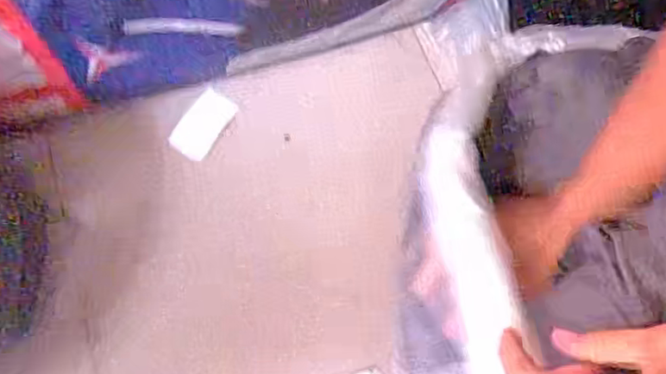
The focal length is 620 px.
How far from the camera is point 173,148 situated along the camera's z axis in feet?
3.250

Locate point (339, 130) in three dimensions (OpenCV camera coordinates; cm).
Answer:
(1.1, -9.5, 104.7)

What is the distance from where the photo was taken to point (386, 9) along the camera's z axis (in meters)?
0.978

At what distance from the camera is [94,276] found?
0.942 metres

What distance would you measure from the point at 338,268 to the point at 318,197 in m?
0.123

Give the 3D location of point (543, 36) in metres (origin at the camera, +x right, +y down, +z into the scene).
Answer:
(0.188, -0.135, 0.556)

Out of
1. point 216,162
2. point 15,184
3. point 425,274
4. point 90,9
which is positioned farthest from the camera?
point 216,162

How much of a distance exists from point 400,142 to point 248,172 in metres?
0.261

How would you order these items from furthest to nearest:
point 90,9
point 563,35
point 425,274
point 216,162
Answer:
point 216,162
point 90,9
point 563,35
point 425,274

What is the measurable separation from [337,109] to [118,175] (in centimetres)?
36.7

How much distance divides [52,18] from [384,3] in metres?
0.474

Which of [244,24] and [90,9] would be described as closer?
[90,9]

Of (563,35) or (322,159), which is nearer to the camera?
(563,35)

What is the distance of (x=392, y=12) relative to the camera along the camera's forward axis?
3.232ft

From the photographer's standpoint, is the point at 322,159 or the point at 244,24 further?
the point at 322,159

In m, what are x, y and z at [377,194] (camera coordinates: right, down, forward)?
(0.076, 0.012, 1.060)

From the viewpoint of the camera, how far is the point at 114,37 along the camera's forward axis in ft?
2.812

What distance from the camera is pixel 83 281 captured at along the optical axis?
93.4cm

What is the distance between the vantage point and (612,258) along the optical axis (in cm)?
35.5

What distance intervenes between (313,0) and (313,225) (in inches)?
14.35

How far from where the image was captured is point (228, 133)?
101.5 centimetres

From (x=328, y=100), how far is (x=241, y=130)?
0.504ft

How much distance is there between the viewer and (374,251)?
41.36 inches
